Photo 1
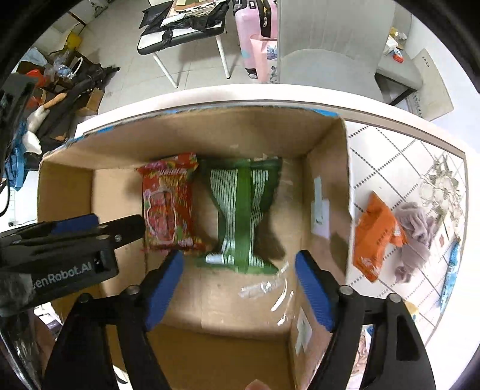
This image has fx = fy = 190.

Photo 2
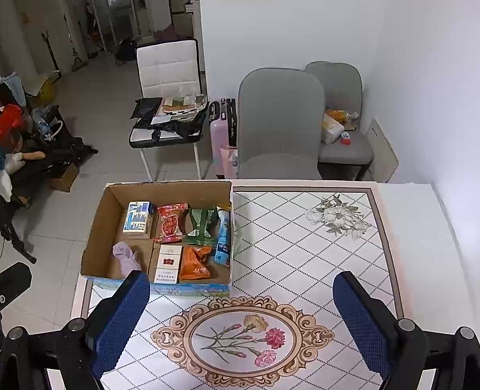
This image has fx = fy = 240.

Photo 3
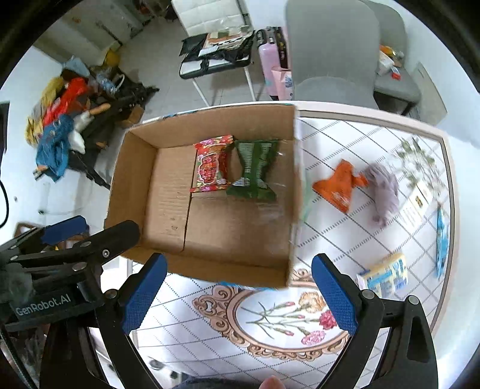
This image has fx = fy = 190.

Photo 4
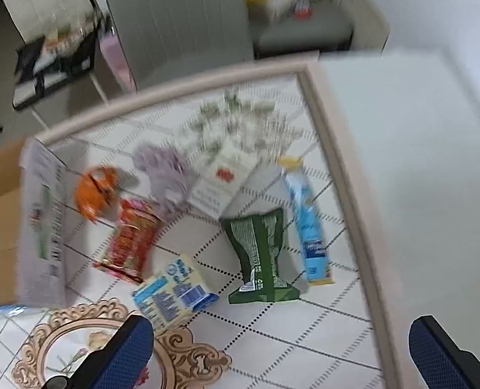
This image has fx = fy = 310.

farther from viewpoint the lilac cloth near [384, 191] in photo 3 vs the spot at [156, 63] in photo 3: the spot at [156, 63] in photo 3
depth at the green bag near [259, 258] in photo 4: 338 millimetres
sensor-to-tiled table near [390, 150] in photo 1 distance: 185 millimetres
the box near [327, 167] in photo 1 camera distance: 124 millimetres
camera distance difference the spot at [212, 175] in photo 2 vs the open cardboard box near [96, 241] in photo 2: 1166 millimetres
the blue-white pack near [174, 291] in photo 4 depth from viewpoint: 339 millimetres
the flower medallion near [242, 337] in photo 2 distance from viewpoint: 463 millimetres
